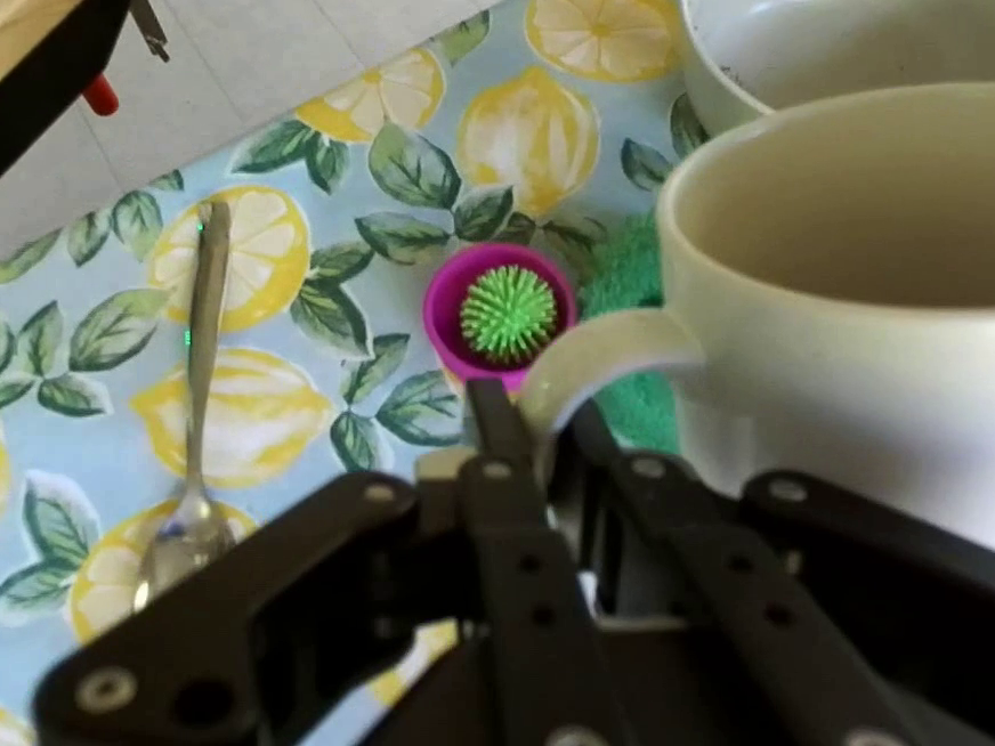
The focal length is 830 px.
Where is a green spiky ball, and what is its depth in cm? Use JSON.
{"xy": [508, 308], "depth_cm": 32.8}
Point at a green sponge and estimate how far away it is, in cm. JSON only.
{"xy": [625, 285], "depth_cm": 32.2}
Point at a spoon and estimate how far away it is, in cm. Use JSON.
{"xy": [194, 536], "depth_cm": 31.9}
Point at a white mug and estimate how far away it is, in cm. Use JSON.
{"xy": [873, 337], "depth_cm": 11.2}
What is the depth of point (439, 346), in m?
0.32
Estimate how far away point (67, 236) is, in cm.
40.1
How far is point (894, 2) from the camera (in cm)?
38.5
